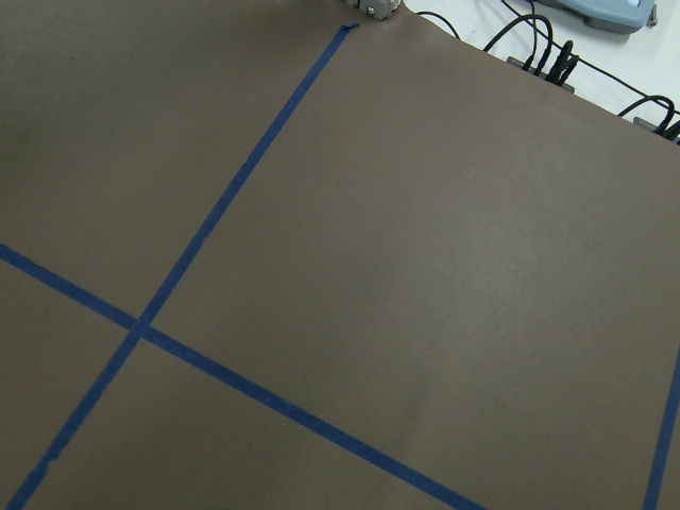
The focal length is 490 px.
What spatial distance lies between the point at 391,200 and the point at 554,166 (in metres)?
0.164

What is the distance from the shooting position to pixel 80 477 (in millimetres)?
324

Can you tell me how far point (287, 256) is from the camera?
0.398 m

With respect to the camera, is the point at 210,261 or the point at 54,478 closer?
the point at 54,478

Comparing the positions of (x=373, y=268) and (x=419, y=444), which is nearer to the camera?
(x=419, y=444)

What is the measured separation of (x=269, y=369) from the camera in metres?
0.364

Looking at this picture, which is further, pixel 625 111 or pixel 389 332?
pixel 625 111

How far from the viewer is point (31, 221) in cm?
38.3

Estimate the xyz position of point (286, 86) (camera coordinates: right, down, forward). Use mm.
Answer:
(-51, -156, 459)

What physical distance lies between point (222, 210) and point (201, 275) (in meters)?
0.058

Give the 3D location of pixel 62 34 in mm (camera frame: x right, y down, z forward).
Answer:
(-257, -202, 451)

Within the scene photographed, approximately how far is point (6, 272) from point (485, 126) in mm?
423

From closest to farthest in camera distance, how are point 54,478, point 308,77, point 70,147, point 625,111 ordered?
1. point 54,478
2. point 70,147
3. point 308,77
4. point 625,111

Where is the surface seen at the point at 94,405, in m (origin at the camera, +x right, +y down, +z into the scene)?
(-0.172, 0.106, 0.341)

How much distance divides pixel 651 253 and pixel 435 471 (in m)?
0.277

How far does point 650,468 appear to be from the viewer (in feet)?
1.216

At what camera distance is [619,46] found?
26.69 inches

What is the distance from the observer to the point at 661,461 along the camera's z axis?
1.225ft

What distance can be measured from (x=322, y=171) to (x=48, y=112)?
0.787 ft

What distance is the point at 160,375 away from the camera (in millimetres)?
353

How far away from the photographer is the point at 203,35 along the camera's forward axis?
18.48 inches

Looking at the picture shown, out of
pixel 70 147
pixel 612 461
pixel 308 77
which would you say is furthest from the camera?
pixel 308 77

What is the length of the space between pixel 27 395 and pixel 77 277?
0.289 ft
